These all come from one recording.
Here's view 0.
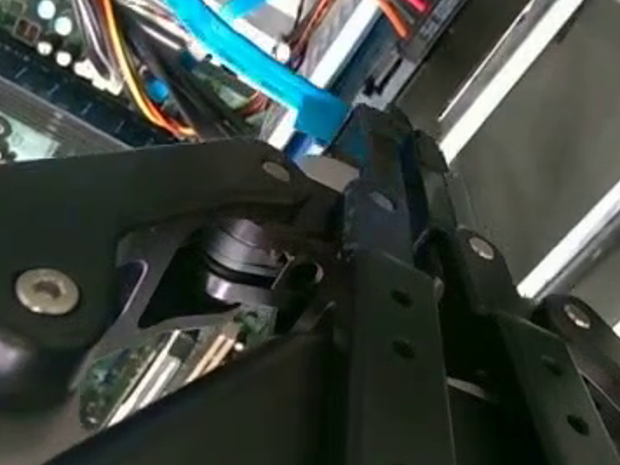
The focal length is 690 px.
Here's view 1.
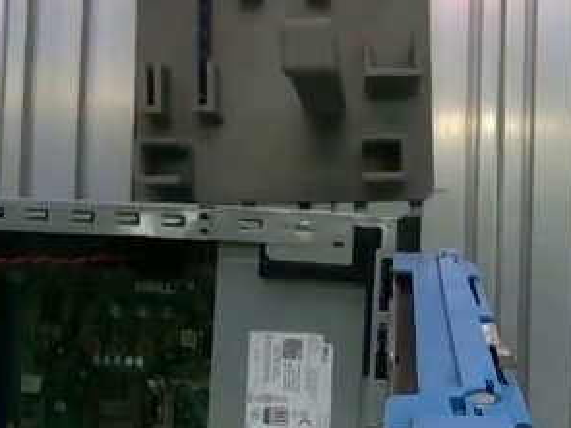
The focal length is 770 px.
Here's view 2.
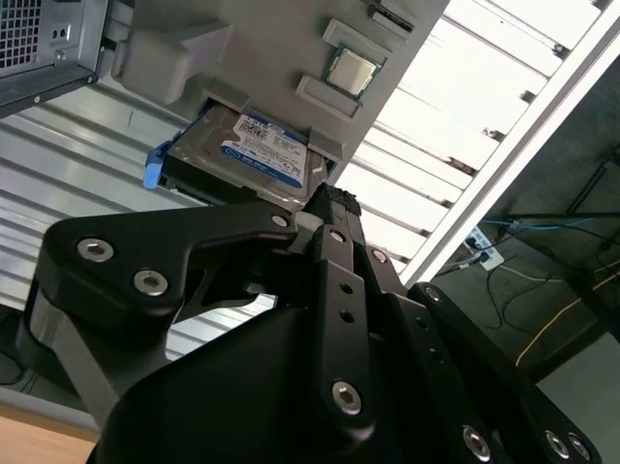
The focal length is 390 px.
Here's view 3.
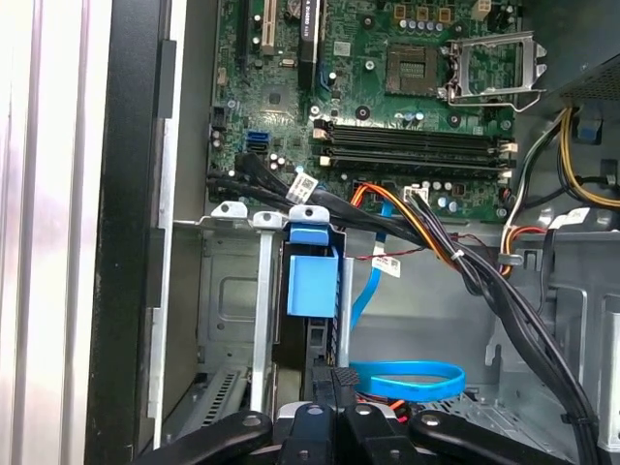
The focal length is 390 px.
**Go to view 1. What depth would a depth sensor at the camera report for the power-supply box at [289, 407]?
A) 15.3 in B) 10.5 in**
A)

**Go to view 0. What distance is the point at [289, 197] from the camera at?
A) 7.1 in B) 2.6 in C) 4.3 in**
C)

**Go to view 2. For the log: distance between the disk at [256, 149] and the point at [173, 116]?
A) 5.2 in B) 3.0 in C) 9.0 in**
A)

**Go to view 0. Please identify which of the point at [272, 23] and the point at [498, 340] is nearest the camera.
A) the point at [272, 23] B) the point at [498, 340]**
B)

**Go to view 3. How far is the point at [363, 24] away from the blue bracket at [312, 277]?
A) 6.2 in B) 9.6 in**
B)

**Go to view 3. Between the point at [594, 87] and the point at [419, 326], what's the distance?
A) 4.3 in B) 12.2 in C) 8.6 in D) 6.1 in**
C)

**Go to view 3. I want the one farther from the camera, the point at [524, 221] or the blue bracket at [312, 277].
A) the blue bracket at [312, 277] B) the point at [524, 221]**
B)

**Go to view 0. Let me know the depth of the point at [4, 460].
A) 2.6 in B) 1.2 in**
A)

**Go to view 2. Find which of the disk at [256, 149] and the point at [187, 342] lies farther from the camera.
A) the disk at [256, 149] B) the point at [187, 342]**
B)

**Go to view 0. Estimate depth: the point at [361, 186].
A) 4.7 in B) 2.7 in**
A)

